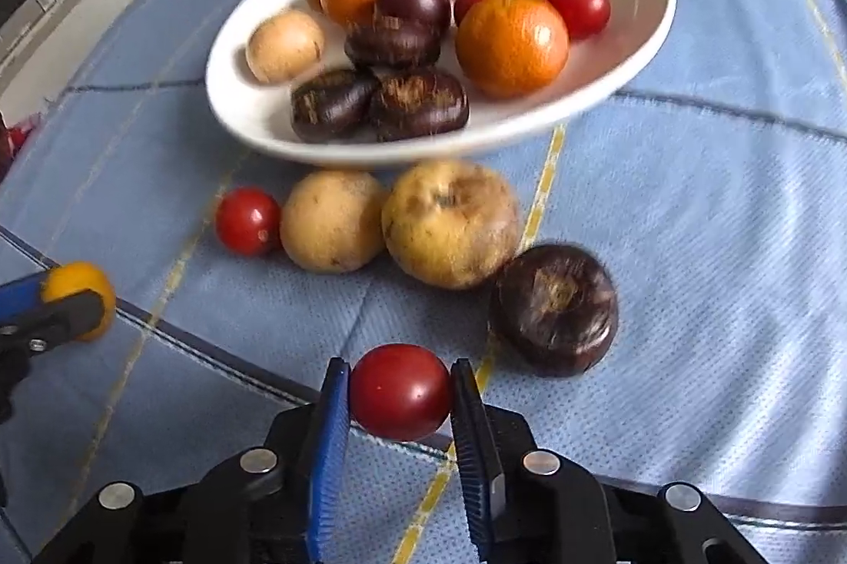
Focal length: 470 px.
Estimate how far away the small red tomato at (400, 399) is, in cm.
11.9
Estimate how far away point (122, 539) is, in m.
0.05
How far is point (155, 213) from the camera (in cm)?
24.6
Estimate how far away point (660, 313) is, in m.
0.14
